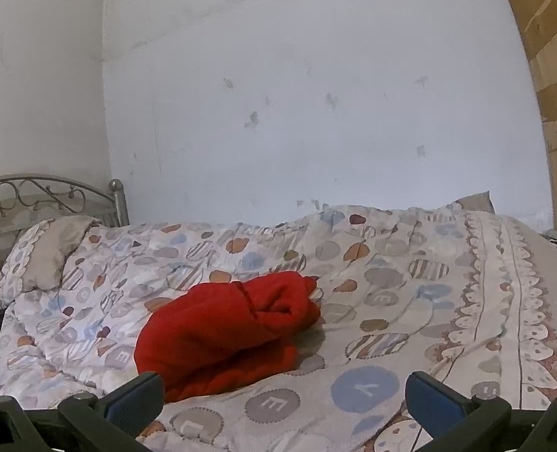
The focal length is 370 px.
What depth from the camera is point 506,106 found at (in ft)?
4.71

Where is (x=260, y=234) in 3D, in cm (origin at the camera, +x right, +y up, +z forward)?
(-4.6, -2.1, 95.8)

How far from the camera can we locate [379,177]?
5.548 ft

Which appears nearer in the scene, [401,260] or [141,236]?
[401,260]

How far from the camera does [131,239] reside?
1.12m

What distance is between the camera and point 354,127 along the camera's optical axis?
5.594ft

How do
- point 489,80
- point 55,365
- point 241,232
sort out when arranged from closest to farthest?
point 55,365, point 241,232, point 489,80

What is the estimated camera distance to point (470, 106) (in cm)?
150.3

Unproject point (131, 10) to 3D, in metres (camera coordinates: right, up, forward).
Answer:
(-0.971, 1.496, 2.073)

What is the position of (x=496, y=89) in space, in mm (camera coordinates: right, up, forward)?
(996, 678, 1445)

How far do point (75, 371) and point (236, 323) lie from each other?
0.35 m

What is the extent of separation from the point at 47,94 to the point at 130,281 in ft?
5.26

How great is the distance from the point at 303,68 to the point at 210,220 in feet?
3.10

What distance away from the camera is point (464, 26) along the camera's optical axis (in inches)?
57.31

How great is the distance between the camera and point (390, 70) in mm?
1615

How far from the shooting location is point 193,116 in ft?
6.52

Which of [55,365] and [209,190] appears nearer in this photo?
[55,365]

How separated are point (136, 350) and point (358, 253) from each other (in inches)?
20.15

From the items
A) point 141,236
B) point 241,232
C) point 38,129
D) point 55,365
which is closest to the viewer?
point 55,365

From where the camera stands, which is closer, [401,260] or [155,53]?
[401,260]

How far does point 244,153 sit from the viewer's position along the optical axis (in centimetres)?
191.0

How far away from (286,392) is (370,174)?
4.808 feet

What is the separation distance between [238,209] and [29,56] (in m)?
1.54
